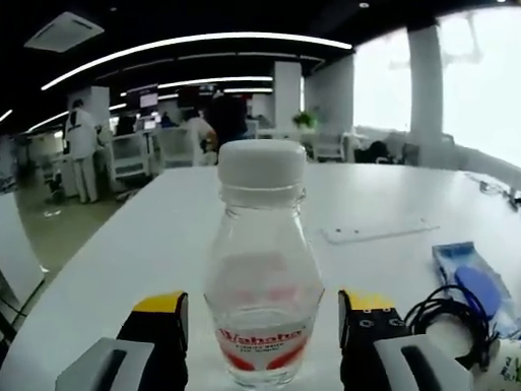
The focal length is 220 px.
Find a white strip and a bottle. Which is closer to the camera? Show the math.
White strip: at (228, 34), depth ≈ 289.9 cm
Bottle: at (263, 287), depth ≈ 7.7 cm
Comparison: 7.7 < 289.9
Answer: bottle
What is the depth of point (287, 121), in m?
5.27
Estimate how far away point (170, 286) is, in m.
0.24
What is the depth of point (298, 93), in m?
5.05
